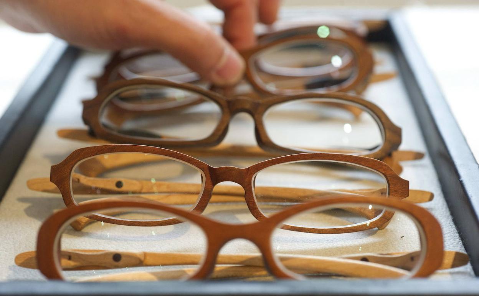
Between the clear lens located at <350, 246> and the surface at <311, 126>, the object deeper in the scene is the surface at <311, 126>.
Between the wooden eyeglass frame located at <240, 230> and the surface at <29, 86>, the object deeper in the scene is the surface at <29, 86>.
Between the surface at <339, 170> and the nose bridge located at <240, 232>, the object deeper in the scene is the surface at <339, 170>.
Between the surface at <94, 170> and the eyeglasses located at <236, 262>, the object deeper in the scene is the surface at <94, 170>.
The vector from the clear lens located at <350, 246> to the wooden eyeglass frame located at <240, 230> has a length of 55 millimetres.
